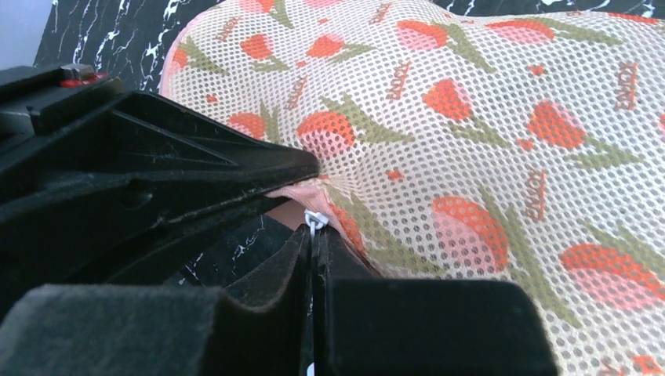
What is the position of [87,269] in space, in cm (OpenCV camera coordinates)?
(-6.6, 2.1, 9.0)

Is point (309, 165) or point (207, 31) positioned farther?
point (207, 31)

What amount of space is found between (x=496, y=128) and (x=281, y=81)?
0.104 metres

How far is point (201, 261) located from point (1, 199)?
0.255 metres

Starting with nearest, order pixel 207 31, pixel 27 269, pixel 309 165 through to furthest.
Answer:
pixel 27 269
pixel 309 165
pixel 207 31

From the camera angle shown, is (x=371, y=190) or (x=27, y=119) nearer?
(x=27, y=119)

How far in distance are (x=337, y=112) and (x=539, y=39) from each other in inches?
3.83

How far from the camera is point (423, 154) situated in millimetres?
132

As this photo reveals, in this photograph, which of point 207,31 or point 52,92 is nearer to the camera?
point 52,92

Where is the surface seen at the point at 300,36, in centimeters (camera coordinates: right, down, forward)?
(-1.8, -8.7, 19.1)

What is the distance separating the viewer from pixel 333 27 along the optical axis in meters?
0.193

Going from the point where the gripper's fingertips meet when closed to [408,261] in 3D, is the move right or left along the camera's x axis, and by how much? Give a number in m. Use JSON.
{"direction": "right", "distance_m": 0.035}

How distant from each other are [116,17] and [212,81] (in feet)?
1.053

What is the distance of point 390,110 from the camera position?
0.479 ft

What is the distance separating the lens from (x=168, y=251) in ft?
0.356

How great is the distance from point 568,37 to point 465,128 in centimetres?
6.7

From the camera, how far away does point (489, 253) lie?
121 mm

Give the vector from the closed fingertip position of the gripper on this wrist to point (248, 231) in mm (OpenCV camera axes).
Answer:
(-63, 17, 139)

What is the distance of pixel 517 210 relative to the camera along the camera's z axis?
127 millimetres

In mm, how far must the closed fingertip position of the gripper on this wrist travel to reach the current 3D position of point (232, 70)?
98

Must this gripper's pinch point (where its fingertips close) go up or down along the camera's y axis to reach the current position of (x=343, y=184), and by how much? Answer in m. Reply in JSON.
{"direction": "up", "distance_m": 0.020}

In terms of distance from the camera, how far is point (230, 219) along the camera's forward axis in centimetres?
12.4

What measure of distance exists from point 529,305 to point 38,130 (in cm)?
11.5

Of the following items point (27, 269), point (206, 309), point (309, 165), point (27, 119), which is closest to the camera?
point (206, 309)

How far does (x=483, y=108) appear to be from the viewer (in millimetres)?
142

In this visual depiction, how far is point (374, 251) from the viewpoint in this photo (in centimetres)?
12.0

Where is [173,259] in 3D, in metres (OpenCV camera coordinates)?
(-0.053, 0.023, 0.112)
